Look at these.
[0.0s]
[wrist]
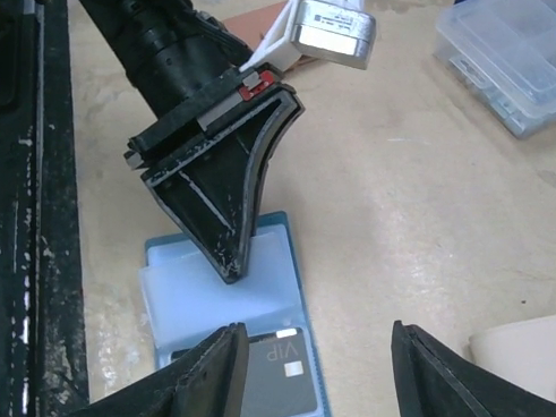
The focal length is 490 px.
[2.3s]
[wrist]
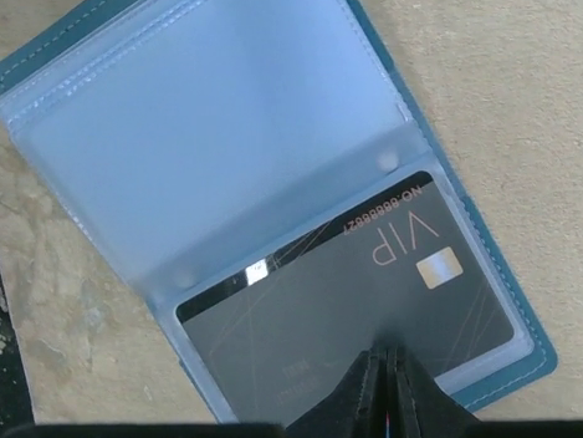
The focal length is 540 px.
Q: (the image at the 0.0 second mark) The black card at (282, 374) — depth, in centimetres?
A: It's about 30.8cm away.
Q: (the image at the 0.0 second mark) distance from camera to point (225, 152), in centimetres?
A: I'd estimate 29.1cm.
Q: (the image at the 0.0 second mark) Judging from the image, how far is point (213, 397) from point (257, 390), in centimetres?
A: 21.7cm or so.
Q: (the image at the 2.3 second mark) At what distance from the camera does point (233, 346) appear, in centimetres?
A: Maybe 16.4cm.
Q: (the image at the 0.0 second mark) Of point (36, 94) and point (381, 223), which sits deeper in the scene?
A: Point (36, 94) lies farther out.
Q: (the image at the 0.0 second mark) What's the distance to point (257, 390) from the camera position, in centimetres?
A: 30.3cm from the camera.
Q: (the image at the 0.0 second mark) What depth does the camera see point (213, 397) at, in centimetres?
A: 9.9cm.
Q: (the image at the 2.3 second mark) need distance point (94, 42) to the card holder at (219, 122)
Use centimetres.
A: ~3.7cm
